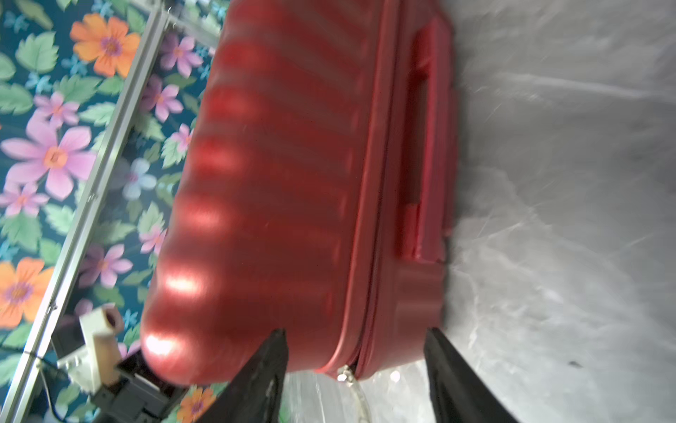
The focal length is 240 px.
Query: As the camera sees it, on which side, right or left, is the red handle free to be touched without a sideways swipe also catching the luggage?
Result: right
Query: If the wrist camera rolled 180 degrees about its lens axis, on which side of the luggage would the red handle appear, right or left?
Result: left
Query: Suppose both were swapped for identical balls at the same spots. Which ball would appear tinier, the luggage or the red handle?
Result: the red handle
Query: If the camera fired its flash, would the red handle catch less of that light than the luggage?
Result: yes
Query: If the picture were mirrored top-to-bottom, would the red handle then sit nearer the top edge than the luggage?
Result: no
